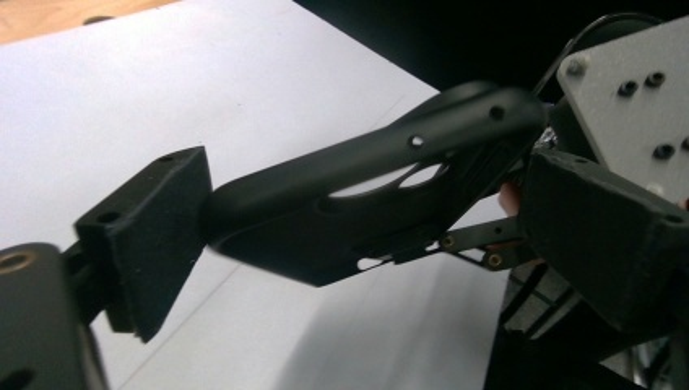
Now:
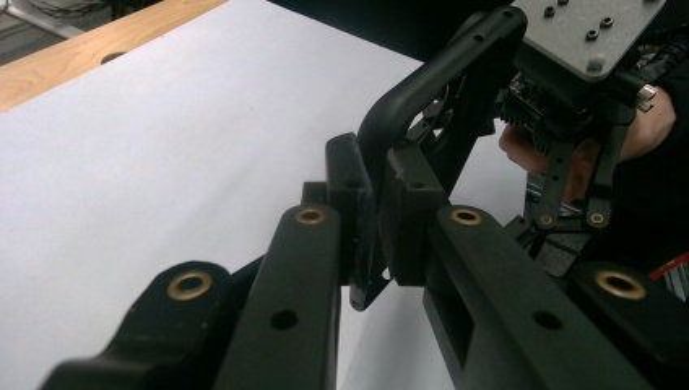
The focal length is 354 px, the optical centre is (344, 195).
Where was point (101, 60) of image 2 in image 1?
[83, 22]
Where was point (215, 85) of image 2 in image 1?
[204, 71]
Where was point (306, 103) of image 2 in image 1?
[300, 108]
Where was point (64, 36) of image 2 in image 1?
out of view
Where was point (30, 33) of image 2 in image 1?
out of view
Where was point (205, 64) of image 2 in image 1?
[198, 47]
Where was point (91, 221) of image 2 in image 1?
[20, 204]
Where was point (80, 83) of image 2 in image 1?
[50, 42]
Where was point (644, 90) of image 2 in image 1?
moved
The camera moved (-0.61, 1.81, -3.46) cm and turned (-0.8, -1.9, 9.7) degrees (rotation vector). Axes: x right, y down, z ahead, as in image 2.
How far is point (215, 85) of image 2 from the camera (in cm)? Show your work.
In image 1: (204, 71)
Lens distortion: small
Without the rotation = (204, 71) rotated by (0.8, 1.9, -9.7) degrees = (198, 91)
Disparity in x = 198 - 215 = -17 px
Pixels from centre = 198 - 344 = -146 px
Depth = (focal length * move right - pixels from centre * move ahead) / disparity = (354 * (-0.61) - (-146) * (-3.46)) / (-17) = (-215.94 - 505.16) / (-17) = -721.1 / (-17) = 42.4 cm
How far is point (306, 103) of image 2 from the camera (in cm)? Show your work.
In image 1: (300, 108)
Lens distortion: small
Without the rotation = (300, 108) rotated by (0.8, 1.9, -9.7) degrees = (297, 111)
Disparity in x = 297 - 306 = -9 px, too small to triangulate
Depth ~ 43.1 cm
